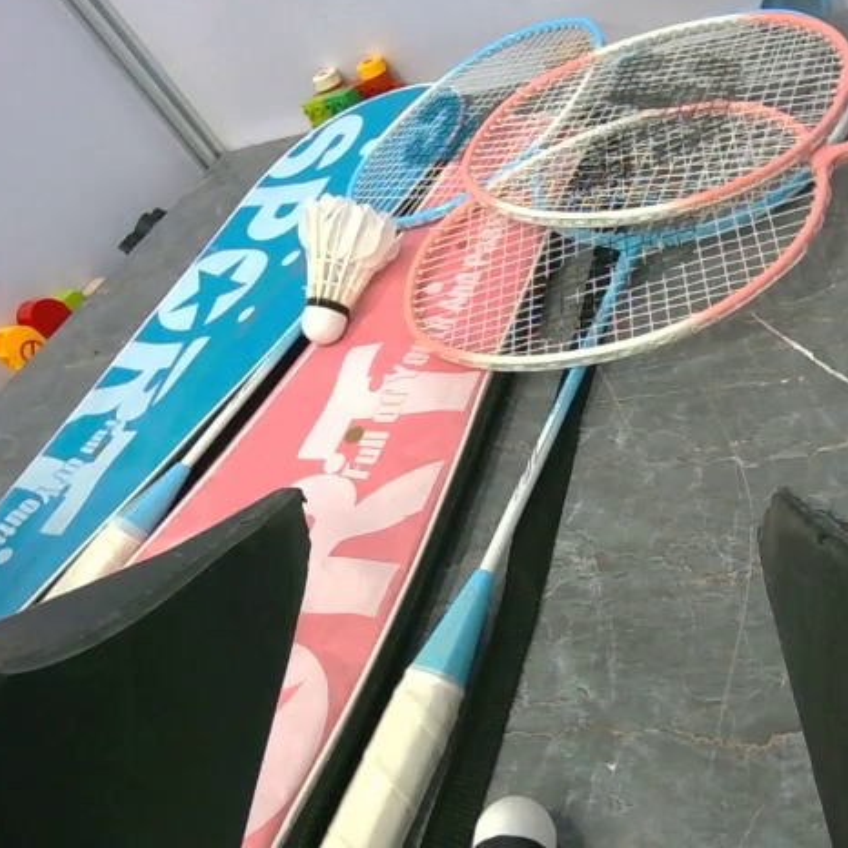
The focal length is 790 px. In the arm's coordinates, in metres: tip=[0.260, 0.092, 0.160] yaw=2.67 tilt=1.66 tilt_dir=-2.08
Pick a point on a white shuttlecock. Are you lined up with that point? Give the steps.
White shuttlecock: pixel (350, 237)
Going straight down, the gripper lands at: (730, 774)
Error right in the picture ≈ -0.164 m
Error up in the picture ≈ 0.315 m
Picture right, in the arm's axes = (cos(yaw), sin(yaw)) = (cos(2.67), sin(2.67)) = (-0.891, 0.454)
Picture up, in the arm's axes = (-sin(yaw), cos(yaw)) = (-0.454, -0.891)
Move = error right · picture right + error up · picture up = -0.164 · (-0.891, 0.454) + 0.315 · (-0.454, -0.891) = (0.003, -0.355) m
Goal = tip + move = (0.260, 0.092) + (0.003, -0.355) = (0.263, -0.263) m
Distance to move = √(0.003² + (-0.355)²) = 0.355 m
Lined up (within 0.02 m)? 0.355 ≥ 0.02, so no
